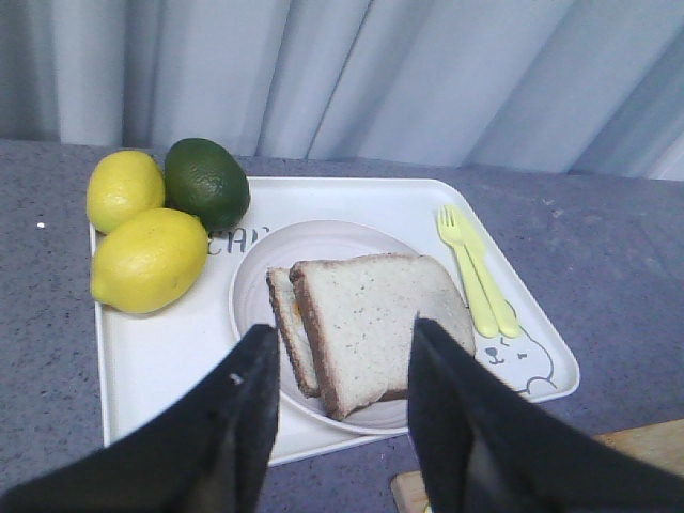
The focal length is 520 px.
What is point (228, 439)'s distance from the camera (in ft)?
0.24

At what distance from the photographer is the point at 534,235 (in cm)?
60.8

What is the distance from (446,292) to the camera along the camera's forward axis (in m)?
0.42

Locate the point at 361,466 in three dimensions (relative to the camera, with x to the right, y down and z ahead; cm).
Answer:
(1.3, 15.7, 35.3)

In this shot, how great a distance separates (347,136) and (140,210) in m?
0.28

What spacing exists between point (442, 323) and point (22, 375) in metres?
0.29

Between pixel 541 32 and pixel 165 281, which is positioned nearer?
pixel 165 281

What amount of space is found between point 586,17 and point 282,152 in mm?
372

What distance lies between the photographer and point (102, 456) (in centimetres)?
6.6

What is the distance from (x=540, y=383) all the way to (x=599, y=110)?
1.344ft

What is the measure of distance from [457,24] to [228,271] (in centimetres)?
35.4

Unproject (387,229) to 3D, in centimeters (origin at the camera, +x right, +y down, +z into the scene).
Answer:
(4.5, -0.4, 53.4)

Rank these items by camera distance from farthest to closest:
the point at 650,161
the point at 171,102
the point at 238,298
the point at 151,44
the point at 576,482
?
the point at 650,161, the point at 171,102, the point at 151,44, the point at 238,298, the point at 576,482

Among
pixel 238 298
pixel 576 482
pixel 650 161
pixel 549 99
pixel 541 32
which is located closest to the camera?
pixel 576 482

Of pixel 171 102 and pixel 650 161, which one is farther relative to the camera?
pixel 650 161

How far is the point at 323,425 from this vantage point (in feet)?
1.19

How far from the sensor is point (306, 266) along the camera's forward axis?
0.38 m

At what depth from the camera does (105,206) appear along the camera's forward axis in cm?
38.7

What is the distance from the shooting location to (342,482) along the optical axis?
1.123 ft

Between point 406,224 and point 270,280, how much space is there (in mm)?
188

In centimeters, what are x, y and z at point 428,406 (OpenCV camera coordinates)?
(1.6, 3.3, 10.0)

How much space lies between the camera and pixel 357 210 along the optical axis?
0.54 m
